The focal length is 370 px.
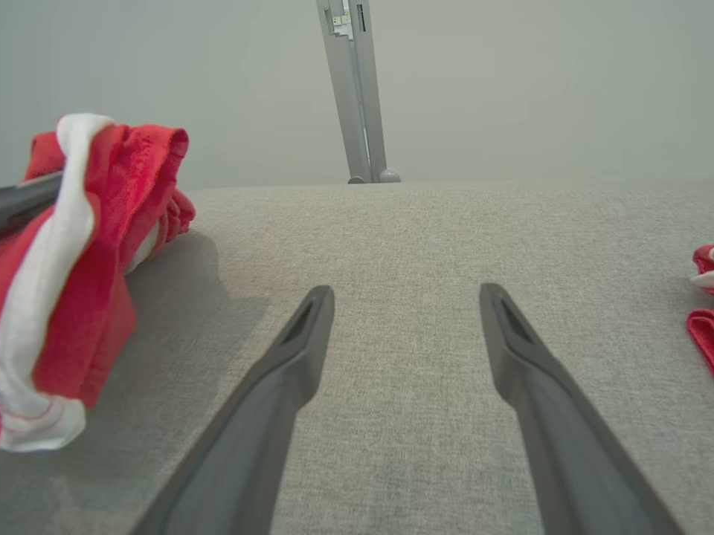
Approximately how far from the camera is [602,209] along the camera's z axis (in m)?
0.267

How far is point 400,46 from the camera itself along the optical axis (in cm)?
51.0

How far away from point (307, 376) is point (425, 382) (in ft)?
0.343

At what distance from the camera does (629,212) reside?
0.260 meters

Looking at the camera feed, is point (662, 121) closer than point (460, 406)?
No

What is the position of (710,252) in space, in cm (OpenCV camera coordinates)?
(19.0, -0.8, 17.4)

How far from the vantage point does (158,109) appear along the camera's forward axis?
651 millimetres

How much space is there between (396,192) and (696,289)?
230 mm

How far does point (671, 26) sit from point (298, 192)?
1.664 feet

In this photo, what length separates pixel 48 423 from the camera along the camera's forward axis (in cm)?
13.9

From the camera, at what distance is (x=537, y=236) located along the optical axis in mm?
250

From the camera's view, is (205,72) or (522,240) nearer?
(522,240)

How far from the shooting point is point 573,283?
210 millimetres

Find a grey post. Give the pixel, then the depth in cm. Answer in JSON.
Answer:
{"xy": [358, 89], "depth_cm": 56.0}

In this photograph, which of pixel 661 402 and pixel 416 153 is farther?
pixel 416 153

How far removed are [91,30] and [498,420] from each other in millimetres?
778

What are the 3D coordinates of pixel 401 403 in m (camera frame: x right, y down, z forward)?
(0.021, 0.064, 0.171)

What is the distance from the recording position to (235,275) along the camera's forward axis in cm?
26.8
